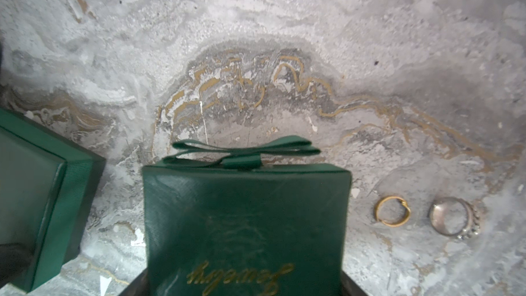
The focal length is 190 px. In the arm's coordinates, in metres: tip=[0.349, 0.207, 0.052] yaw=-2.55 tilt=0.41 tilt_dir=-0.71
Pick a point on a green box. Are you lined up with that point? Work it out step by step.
Green box: at (40, 174)
Where the gripper would land: (244, 275)
Error right in the image ~ -0.116 m
Error up in the image ~ 0.044 m
Image right, in the arm's axes = (cos(yaw), sin(yaw)) = (cos(-2.55), sin(-2.55)) = (-0.830, -0.558)
Image up, in the arm's axes = (-sin(yaw), cos(yaw)) = (0.558, -0.830)
Move = error right * image right + error up * image up = -0.116 * (-0.830, -0.558) + 0.044 * (0.558, -0.830) = (0.121, 0.028) m
New position = tip + move = (0.349, 0.207) + (0.121, 0.028) = (0.470, 0.235) m
Distance to move = sqrt(0.121**2 + 0.028**2) = 0.124 m
Lined up (within 0.02 m)? 0.124 >= 0.02, so no
